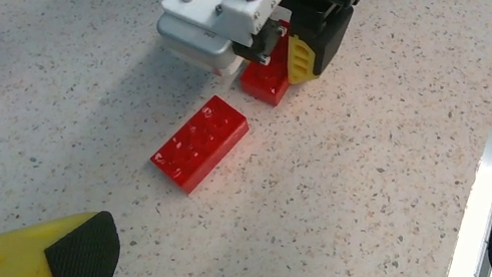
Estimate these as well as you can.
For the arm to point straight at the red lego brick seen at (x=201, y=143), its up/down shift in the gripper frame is 8.0 cm down.
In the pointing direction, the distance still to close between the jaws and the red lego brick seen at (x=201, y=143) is 15.4 cm.
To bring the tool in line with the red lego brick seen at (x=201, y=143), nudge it left.
